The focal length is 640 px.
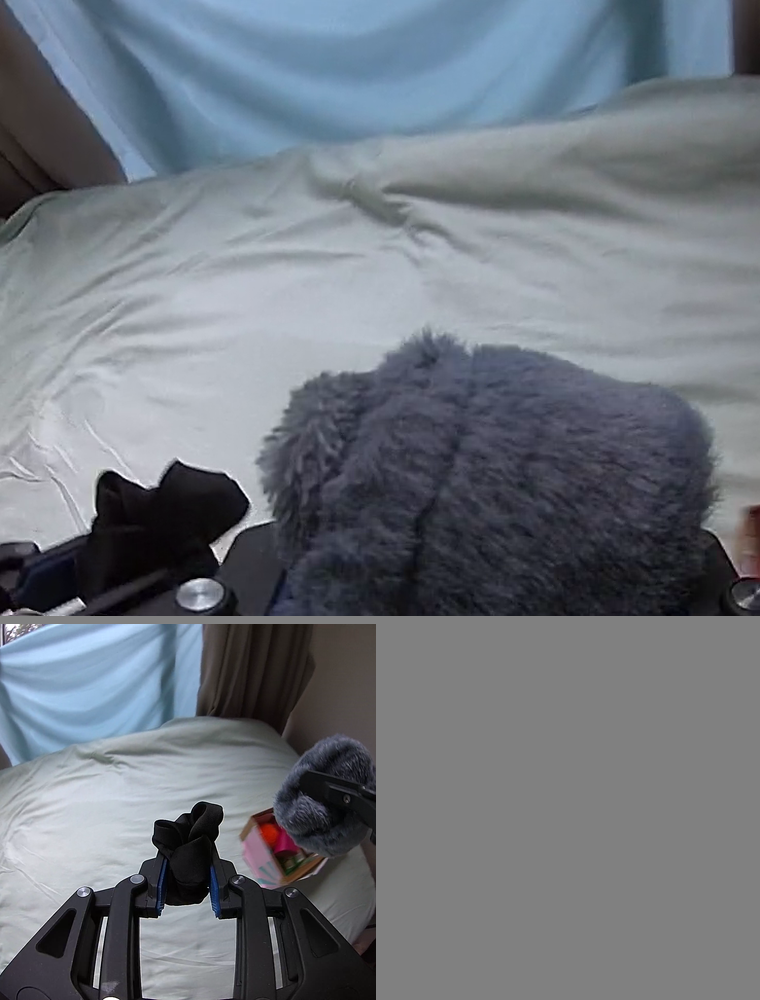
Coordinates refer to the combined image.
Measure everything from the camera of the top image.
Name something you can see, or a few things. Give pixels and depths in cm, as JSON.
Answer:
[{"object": "bed", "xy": [677, 271], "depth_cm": 52.2}]

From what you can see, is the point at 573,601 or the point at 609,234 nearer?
the point at 573,601

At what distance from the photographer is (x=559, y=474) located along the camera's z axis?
0.251 ft

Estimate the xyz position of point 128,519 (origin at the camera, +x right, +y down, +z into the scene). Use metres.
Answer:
(-0.073, 0.059, 0.162)

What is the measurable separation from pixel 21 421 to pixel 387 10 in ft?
2.618

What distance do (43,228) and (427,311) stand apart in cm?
80.4

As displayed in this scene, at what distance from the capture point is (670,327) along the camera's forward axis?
19.28 inches

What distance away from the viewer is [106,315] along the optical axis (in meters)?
0.799

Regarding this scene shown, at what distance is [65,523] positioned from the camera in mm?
588

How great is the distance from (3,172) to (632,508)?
4.413 feet

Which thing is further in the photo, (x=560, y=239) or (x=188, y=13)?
(x=188, y=13)

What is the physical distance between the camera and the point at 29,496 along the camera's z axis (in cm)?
63.3

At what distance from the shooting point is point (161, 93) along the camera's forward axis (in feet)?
3.739

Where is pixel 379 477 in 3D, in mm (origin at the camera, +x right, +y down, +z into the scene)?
(0, 22, 80)

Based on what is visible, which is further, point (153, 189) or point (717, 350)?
point (153, 189)

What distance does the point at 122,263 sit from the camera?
2.846 ft

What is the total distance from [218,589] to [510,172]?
0.613 meters

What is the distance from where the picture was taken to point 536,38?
35.19 inches
